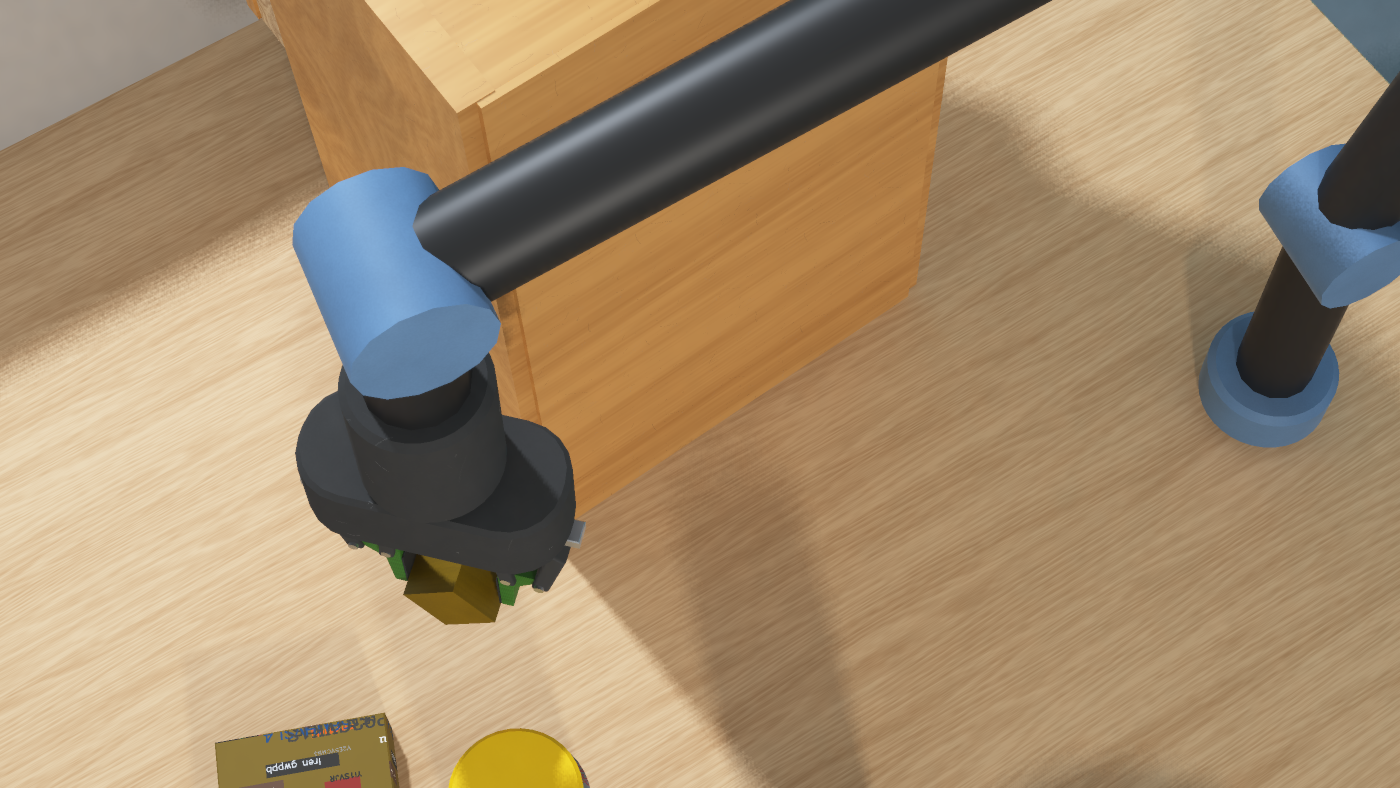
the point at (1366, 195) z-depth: 1.038m.
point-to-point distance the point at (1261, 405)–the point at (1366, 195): 0.197m.
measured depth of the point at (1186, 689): 1.174m.
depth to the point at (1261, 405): 1.208m.
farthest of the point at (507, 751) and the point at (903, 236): The point at (903, 236).
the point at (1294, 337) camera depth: 1.149m.
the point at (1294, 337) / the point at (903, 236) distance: 0.215m.
